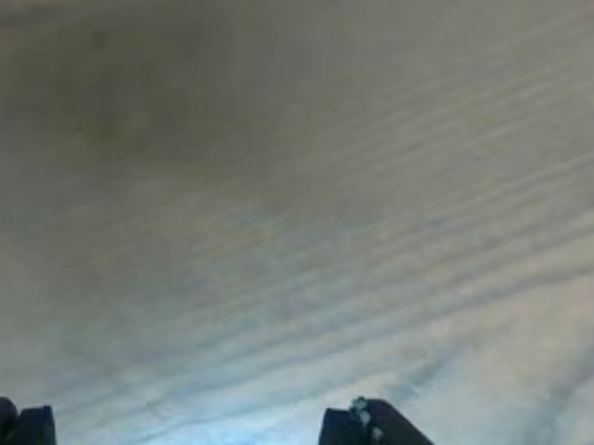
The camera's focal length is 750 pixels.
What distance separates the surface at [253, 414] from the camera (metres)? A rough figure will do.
That's 0.28 m.
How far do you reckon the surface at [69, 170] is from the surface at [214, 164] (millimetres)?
roughly 56 mm
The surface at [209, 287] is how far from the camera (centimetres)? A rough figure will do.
About 28 cm.
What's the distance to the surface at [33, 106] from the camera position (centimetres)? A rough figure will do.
That's 28 cm.
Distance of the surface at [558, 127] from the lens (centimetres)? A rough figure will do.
Maybe 31 cm.
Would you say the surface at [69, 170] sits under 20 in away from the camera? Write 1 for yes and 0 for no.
1
